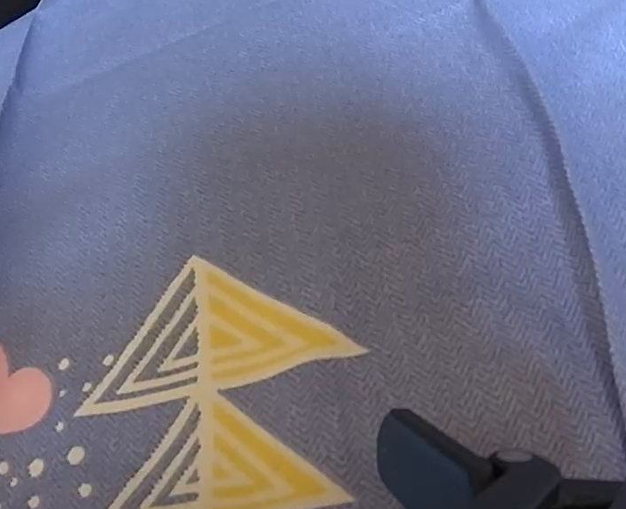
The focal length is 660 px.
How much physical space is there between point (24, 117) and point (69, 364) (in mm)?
177

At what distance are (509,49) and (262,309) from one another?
14.3 centimetres

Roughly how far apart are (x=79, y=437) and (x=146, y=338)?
0.041m

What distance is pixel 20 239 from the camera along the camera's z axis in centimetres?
28.0

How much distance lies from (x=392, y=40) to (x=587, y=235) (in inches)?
5.06

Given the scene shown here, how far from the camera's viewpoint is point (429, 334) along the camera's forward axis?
194 mm

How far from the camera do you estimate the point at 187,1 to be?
1.172 feet

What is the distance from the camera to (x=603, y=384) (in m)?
0.168

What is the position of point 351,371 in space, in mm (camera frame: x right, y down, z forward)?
(12, 33, 194)

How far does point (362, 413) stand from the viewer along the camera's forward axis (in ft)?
0.602

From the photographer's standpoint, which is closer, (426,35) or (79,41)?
(426,35)

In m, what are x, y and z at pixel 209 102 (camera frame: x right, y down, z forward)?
(-0.045, -0.068, 0.294)

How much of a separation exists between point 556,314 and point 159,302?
0.436ft

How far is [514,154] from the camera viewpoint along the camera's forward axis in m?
0.224

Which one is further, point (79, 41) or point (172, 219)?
point (79, 41)

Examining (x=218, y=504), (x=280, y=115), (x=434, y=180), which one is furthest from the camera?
(x=280, y=115)

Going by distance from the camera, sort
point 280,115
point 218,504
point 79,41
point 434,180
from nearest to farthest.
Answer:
point 218,504 < point 434,180 < point 280,115 < point 79,41

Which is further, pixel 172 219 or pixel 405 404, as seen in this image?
pixel 172 219

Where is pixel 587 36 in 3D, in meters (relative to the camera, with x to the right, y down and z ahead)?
(0.114, -0.086, 0.246)

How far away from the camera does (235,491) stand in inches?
6.97

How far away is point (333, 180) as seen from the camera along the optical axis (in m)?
0.242

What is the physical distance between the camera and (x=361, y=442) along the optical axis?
17.7 cm

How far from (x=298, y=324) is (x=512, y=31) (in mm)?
152
